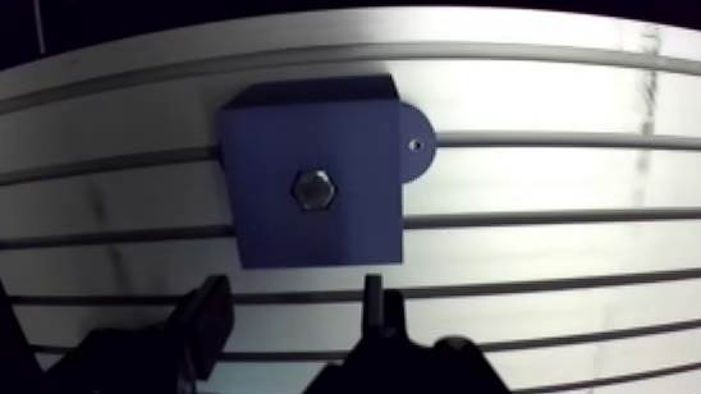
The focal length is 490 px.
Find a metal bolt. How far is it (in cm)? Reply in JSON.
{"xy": [312, 191], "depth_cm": 20.2}
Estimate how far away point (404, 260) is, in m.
0.30
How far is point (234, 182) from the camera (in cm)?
20.0
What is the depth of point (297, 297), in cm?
31.6
